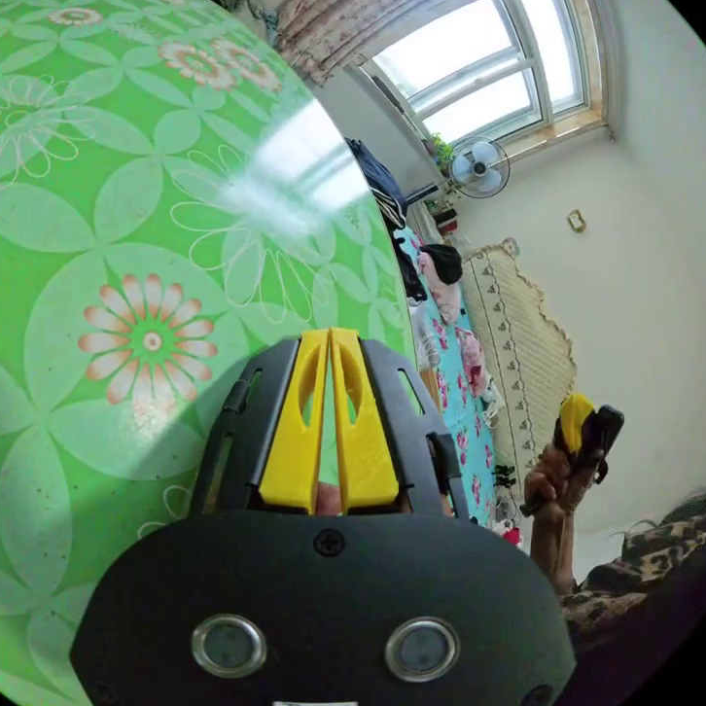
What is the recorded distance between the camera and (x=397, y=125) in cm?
216.0

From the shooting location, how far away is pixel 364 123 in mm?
2070

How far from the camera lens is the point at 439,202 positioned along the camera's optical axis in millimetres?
3282

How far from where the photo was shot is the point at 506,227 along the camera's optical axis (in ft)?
10.060

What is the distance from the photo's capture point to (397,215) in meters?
1.490

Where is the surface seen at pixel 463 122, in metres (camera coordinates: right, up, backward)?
(1.446, 2.716, -2.423)

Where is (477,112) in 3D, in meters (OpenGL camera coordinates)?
(1.624, 2.802, -2.293)

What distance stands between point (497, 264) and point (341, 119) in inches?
94.51

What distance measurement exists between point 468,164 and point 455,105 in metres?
0.856

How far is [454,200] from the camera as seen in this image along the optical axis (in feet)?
10.754

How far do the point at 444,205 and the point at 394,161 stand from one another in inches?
43.16

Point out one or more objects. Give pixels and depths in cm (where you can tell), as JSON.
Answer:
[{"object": "green flower-patterned worktop", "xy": [41, 247]}, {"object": "window", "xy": [493, 67]}, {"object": "fan", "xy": [479, 172], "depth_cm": 228.7}]

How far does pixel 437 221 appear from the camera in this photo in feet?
11.333

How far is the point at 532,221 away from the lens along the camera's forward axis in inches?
113.30
